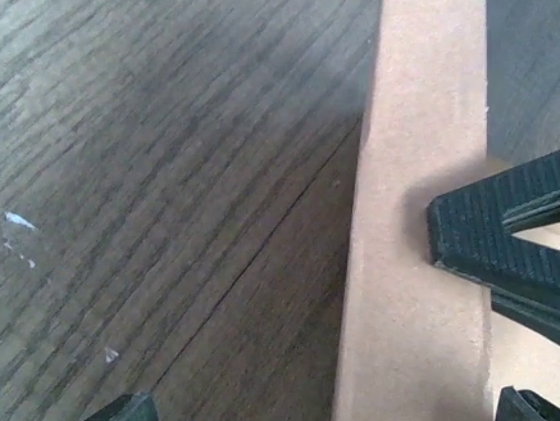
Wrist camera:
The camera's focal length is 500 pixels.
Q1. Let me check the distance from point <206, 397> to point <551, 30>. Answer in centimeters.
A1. about 34.6 cm

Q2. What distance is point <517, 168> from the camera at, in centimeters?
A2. about 10.8 cm

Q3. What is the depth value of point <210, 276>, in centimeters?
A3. about 22.7 cm

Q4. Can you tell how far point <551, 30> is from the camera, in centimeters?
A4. about 35.9 cm

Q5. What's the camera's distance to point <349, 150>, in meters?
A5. about 0.269 m

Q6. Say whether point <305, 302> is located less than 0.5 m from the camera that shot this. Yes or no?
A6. yes

